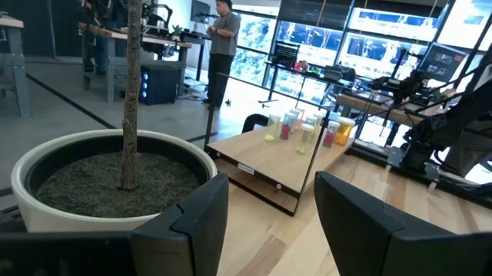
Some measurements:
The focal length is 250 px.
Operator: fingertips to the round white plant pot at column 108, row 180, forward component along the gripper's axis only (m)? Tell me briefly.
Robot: 0.070 meters ahead.
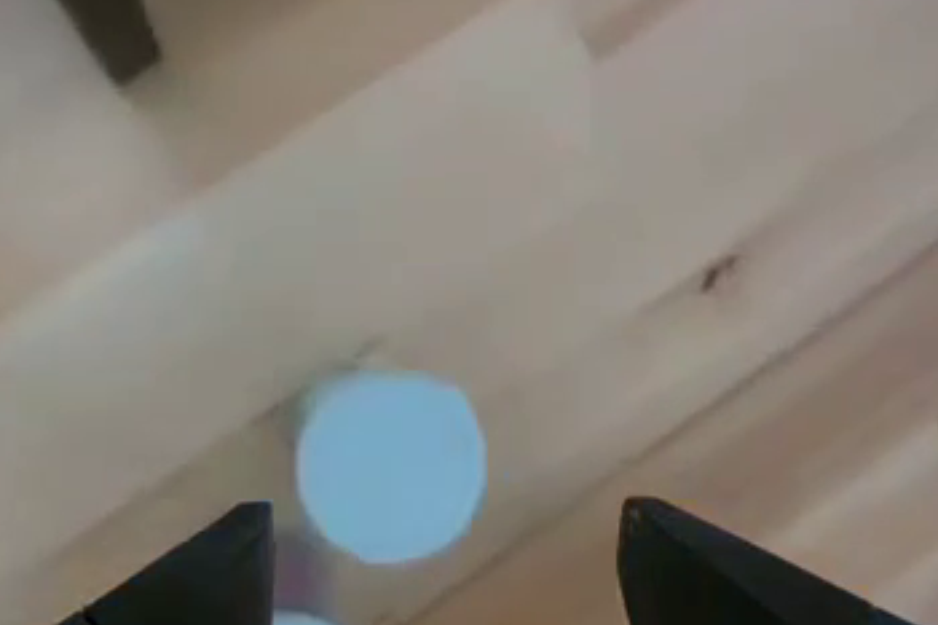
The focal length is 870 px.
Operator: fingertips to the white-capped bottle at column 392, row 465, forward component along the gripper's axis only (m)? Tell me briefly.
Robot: 0.008 meters ahead.
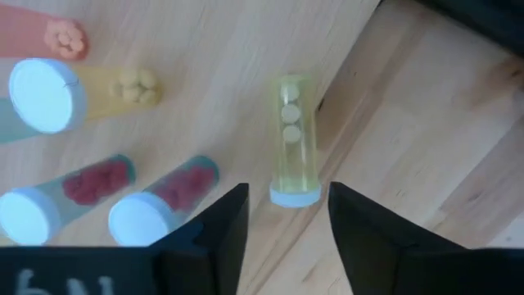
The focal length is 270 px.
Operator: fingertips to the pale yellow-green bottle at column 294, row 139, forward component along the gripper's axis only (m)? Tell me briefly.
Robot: 0.040 meters ahead.
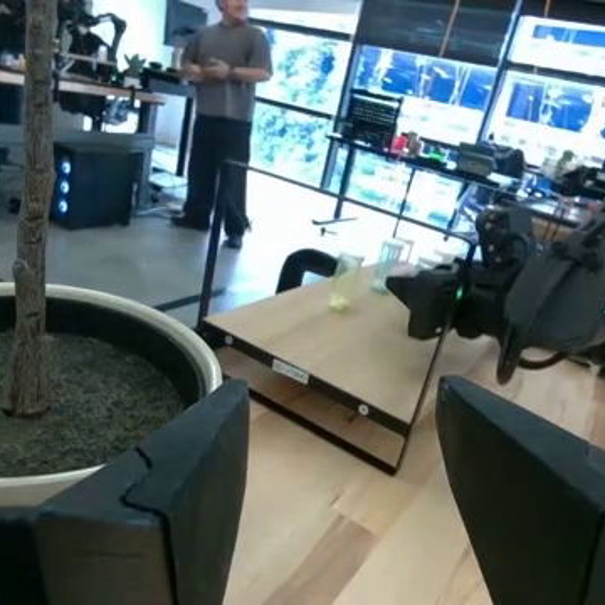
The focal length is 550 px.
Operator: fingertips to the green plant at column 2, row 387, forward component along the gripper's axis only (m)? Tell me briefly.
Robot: 0.076 meters ahead.
